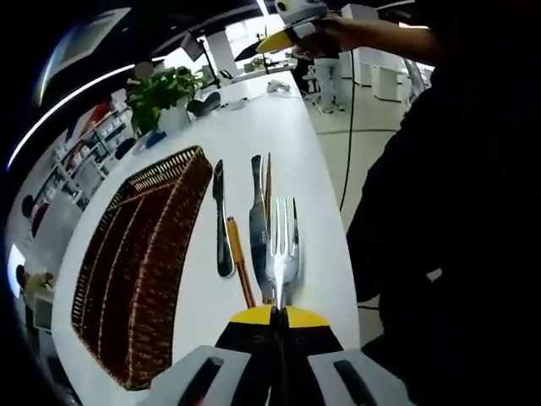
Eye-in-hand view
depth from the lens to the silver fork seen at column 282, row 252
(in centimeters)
Approximately 13.5 centimeters.

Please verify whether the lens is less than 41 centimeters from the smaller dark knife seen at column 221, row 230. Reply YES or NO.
YES.

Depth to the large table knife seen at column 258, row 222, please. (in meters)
0.191 meters or so.

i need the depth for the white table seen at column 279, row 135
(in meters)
0.319 meters from the camera.

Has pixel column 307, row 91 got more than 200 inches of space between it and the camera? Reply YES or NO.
NO.

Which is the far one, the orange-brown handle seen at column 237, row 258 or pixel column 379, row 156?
Pixel column 379, row 156 is farther.

